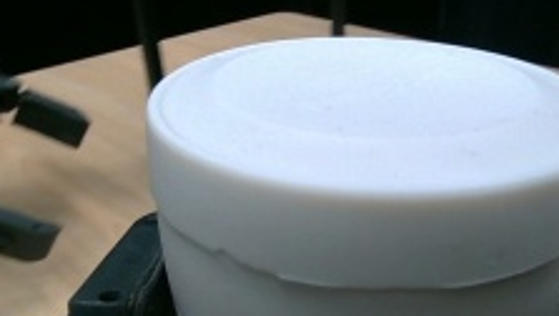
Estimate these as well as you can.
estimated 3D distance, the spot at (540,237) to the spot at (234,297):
33 mm
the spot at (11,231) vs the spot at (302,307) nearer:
The spot at (302,307)
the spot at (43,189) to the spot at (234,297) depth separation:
296 mm
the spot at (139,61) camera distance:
576 mm
